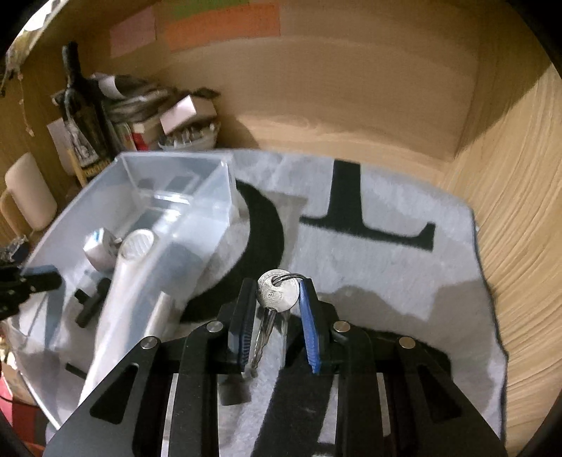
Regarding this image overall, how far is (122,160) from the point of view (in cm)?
21.4

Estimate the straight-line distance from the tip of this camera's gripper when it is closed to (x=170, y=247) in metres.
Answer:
0.076

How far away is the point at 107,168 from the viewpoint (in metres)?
0.196

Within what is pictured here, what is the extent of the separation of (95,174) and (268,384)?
382 millimetres

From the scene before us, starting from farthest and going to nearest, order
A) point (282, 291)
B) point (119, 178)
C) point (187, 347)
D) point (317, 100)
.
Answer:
point (317, 100)
point (119, 178)
point (282, 291)
point (187, 347)

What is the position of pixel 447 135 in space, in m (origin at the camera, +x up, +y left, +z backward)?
(0.163, -0.288, -0.248)

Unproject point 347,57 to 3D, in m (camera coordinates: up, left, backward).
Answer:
(0.256, -0.105, -0.225)

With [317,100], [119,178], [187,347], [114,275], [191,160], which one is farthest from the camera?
[317,100]

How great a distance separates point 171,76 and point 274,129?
233 mm

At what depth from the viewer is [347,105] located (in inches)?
11.14

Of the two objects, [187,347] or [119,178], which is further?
[119,178]

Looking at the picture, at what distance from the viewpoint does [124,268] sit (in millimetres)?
149

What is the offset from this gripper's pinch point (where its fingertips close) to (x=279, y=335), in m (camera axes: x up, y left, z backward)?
(-0.042, -0.002, -0.025)

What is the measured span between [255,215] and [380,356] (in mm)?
202

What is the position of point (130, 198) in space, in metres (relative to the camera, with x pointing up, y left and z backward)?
(0.048, 0.197, -0.245)

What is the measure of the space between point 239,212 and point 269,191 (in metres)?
0.051

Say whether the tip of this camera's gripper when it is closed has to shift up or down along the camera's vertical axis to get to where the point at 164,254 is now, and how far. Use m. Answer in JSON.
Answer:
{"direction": "up", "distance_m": 0.023}

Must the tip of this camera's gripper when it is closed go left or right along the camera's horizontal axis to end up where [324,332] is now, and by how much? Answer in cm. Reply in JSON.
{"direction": "right", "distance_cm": 1.7}

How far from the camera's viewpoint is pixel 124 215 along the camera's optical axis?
0.791ft

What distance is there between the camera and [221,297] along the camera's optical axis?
0.177 meters

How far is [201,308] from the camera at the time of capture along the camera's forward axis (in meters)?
0.169

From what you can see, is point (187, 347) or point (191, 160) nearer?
point (187, 347)

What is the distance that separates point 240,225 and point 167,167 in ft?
0.348

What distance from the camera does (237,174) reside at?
29.5 cm

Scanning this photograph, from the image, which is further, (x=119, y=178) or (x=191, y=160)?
(x=119, y=178)

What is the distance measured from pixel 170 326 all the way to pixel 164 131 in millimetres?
305

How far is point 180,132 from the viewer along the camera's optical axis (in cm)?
30.2
